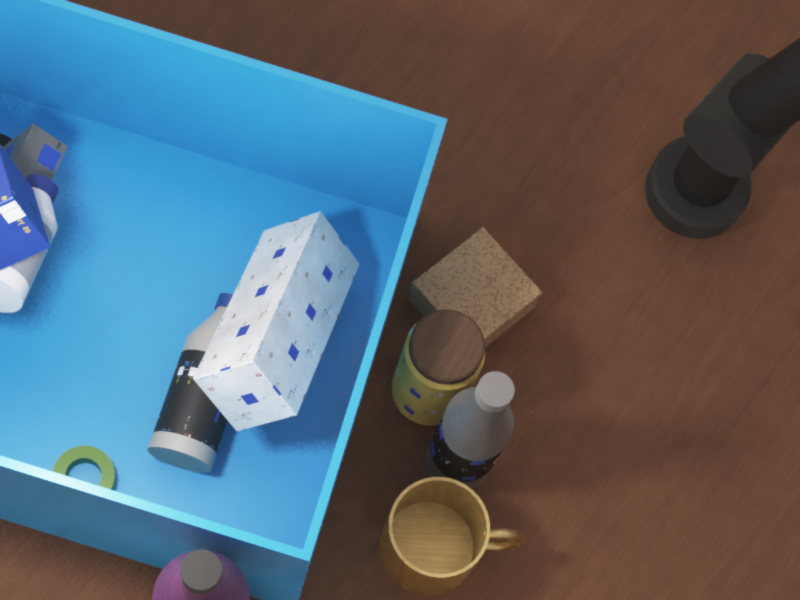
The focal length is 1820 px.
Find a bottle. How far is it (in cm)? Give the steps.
Position in the image: (473, 431)
Opposite edges: (444, 413), (505, 444)
Size in the image = sqrt((505 - 444)**2 + (444 - 413)**2) = 68 px
Real size ~ 5.8 cm
Distance = focal length * real size / size in the image = 1820 * 5.8 / 68 = 155.2 cm
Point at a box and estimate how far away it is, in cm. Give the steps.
Position in the image: (277, 323)
Opposite edges: (231, 298), (325, 343)
Size in the image = sqrt((325 - 231)**2 + (343 - 298)**2) = 104 px
Real size ~ 9.3 cm
Distance = focal length * real size / size in the image = 1820 * 9.3 / 104 = 162.8 cm
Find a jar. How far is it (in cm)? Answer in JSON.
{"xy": [437, 364], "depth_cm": 156.8}
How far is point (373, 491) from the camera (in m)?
1.67
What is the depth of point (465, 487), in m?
1.59
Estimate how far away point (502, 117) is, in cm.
181.0
